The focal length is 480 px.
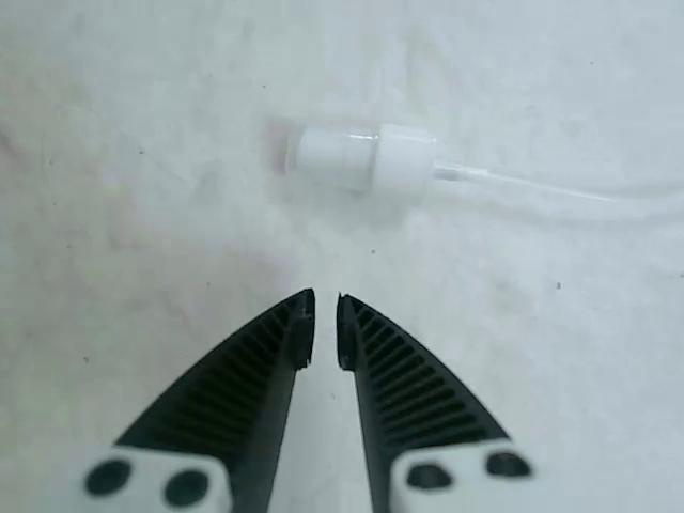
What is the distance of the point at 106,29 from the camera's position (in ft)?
0.526

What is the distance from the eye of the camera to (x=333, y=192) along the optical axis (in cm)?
16.2

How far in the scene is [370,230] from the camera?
16.2cm

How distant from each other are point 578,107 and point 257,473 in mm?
153

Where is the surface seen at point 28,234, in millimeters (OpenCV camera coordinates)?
(-106, -7, 158)

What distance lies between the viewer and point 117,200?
0.522 ft

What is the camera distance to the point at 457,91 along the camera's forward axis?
0.165 m

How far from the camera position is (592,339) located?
0.164 m

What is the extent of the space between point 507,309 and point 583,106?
0.075 m

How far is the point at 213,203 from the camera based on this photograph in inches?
6.32

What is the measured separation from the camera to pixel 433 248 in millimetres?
163

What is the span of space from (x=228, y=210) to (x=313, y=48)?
62mm

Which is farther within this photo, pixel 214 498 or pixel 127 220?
pixel 127 220

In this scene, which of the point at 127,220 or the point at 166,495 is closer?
the point at 166,495

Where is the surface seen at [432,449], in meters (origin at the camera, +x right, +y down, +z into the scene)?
(0.014, 0.033, 0.083)

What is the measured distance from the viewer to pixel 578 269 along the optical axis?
16.5 cm

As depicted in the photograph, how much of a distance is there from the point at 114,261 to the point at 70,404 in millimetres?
48

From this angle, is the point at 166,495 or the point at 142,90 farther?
the point at 142,90

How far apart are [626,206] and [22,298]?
204 millimetres

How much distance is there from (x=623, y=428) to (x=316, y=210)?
0.128 metres

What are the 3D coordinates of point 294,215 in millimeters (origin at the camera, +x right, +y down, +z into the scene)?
(-19, -14, 161)
